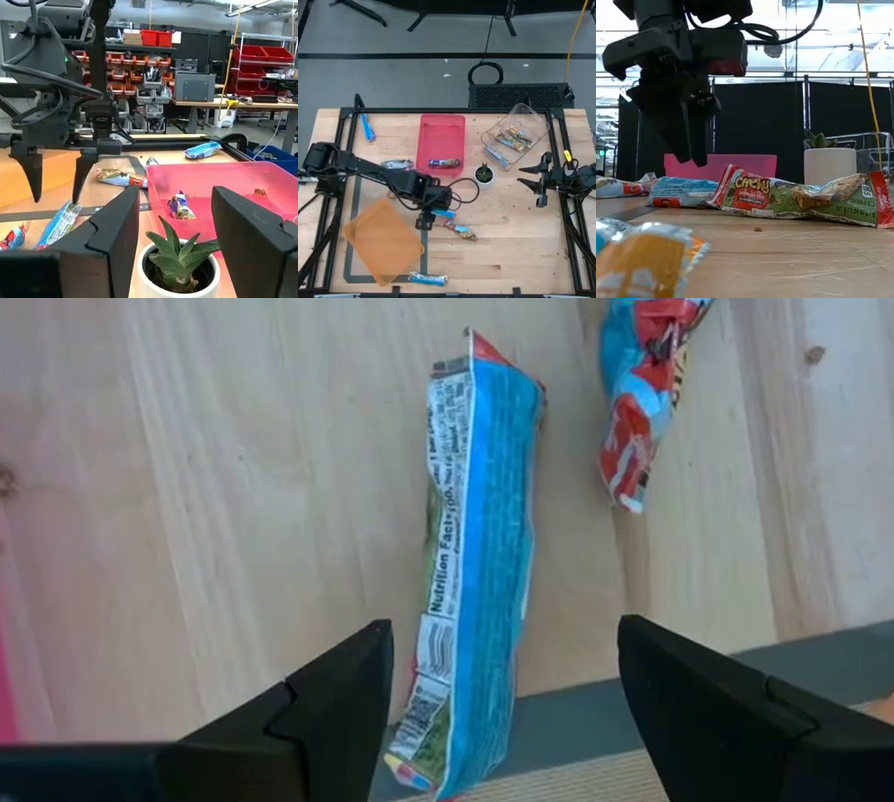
Tell me the distance between the camera and pixel (611, 460). Report lengths in mm. -> 131 millimetres
How far into the scene is the wrapper at (473, 572), counting from the camera, in mm? -> 129 millimetres
Distance of pixel (831, 690) from the lens, in mm? -> 153 millimetres
Distance of pixel (68, 614) from the lens, in mm? -> 156 millimetres
